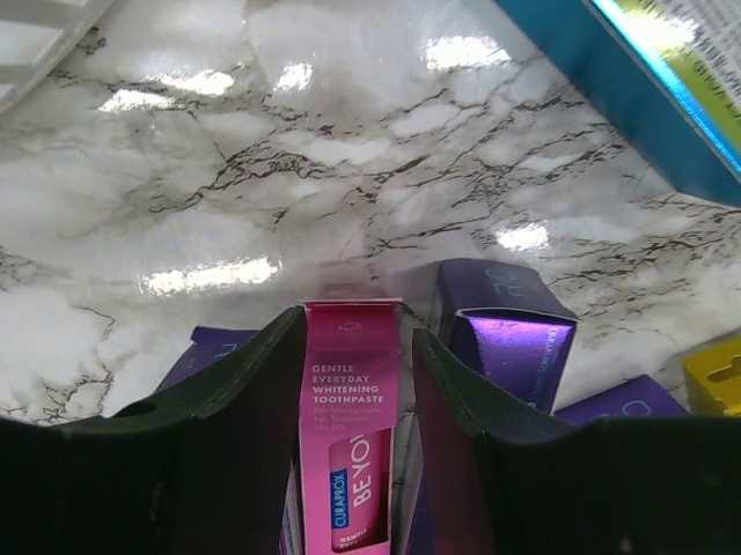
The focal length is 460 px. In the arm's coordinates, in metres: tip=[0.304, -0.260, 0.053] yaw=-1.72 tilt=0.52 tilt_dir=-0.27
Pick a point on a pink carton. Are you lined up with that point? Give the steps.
Pink carton: at (351, 367)
Where the gripper would land: (352, 318)
Error right in the image: about -0.001 m
Error up in the image: about -0.014 m
Image right, in the arm's axes = (cos(yaw), sin(yaw)) = (cos(-1.72), sin(-1.72)) = (-0.149, -0.989)
Image up, in the arm's axes = (-sin(yaw), cos(yaw)) = (0.989, -0.149)
Move = error right * image right + error up * image up = -0.001 * (-0.149, -0.989) + (-0.014) * (0.989, -0.149) = (-0.014, 0.003) m
Goal = tip + move = (0.304, -0.260) + (-0.014, 0.003) = (0.290, -0.257) m
Length of the move = sqrt((-0.014)^2 + 0.003^2) = 0.014 m
Lined up (within 0.02 m)? 0.014 < 0.02, so yes
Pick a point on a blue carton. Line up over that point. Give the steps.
Blue carton: at (654, 63)
Where the gripper would land: (352, 318)
Error right in the image: about 0.083 m
Error up in the image: about 0.082 m
Image right, in the arm's axes = (cos(yaw), sin(yaw)) = (cos(-1.72), sin(-1.72)) = (-0.149, -0.989)
Image up, in the arm's axes = (-sin(yaw), cos(yaw)) = (0.989, -0.149)
Move = error right * image right + error up * image up = 0.083 * (-0.149, -0.989) + 0.082 * (0.989, -0.149) = (0.069, -0.094) m
Goal = tip + move = (0.304, -0.260) + (0.069, -0.094) = (0.373, -0.354) m
Length of the move = sqrt(0.069^2 + (-0.094)^2) = 0.117 m
Already lined up (within 0.02 m)? 0.117 >= 0.02, so no
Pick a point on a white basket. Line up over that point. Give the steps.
White basket: at (39, 29)
Where the gripper would land: (352, 318)
Error right in the image: about -0.081 m
Error up in the image: about 0.091 m
Image right, in the arm's axes = (cos(yaw), sin(yaw)) = (cos(-1.72), sin(-1.72)) = (-0.149, -0.989)
Image up, in the arm's axes = (-sin(yaw), cos(yaw)) = (0.989, -0.149)
Move = error right * image right + error up * image up = -0.081 * (-0.149, -0.989) + 0.091 * (0.989, -0.149) = (0.102, 0.067) m
Goal = tip + move = (0.304, -0.260) + (0.102, 0.067) = (0.406, -0.193) m
Length of the move = sqrt(0.102^2 + 0.067^2) = 0.122 m
Already lined up (within 0.02 m)? 0.122 >= 0.02, so no
